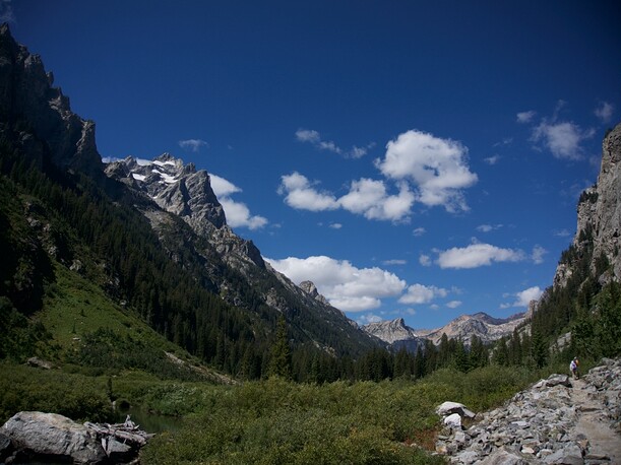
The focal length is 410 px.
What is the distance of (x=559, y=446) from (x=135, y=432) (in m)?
35.3

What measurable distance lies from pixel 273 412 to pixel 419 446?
9.77 meters

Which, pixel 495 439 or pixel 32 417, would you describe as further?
pixel 32 417

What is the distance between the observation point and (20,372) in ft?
136

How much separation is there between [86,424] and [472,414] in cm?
3229

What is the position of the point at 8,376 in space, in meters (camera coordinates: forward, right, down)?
(36.84, -27.59, 13.11)

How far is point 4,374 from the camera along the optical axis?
121ft

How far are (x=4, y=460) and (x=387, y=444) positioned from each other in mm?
25317

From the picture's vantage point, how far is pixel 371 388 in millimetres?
45358

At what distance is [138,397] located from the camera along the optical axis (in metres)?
64.4

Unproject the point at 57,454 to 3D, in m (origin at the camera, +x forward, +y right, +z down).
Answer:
(28.84, -18.06, 15.82)

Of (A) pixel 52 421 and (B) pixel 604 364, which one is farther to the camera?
(B) pixel 604 364

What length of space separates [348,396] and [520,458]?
20.6m

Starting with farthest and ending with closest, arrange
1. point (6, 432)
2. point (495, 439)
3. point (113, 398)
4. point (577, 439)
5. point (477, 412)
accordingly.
point (113, 398), point (477, 412), point (6, 432), point (495, 439), point (577, 439)

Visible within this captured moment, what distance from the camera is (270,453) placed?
19.5 meters

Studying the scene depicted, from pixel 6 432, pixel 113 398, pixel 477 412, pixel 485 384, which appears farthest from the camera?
pixel 113 398

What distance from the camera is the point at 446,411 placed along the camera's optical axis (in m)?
33.4

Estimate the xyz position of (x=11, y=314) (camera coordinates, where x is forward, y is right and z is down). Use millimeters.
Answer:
(70781, -52484, 14300)

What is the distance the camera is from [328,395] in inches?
1437

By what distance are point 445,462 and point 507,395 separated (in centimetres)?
1945

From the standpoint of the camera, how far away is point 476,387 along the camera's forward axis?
44.0 metres

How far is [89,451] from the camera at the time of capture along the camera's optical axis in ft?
96.5

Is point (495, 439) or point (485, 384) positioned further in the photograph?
point (485, 384)
